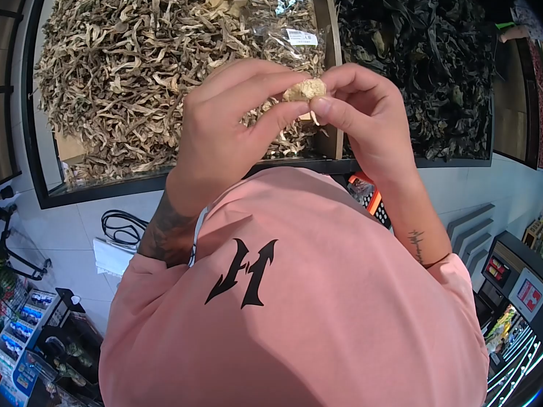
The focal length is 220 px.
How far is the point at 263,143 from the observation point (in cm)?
16.3

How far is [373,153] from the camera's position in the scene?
162 millimetres

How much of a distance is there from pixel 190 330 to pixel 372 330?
153 mm

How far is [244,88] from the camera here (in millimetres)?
128

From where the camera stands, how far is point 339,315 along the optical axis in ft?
0.55

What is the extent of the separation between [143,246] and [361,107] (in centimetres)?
30.8

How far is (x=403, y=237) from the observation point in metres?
0.26

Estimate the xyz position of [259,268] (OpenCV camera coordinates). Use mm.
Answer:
(-11, 62, 206)

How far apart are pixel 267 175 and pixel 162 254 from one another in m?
0.21

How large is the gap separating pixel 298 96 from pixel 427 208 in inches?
7.60

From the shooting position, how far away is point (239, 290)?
0.19 metres

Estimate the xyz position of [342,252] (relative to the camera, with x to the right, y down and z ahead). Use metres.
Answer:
(0.074, 0.051, 0.221)

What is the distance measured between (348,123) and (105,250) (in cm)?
185.2

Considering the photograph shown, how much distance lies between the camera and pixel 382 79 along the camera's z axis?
148 millimetres

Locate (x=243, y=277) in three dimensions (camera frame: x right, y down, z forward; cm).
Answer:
(-2.5, 6.8, 19.8)

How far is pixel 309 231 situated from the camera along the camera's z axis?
0.25 m

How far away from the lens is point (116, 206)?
4.150 feet

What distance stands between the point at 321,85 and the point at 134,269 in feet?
1.09
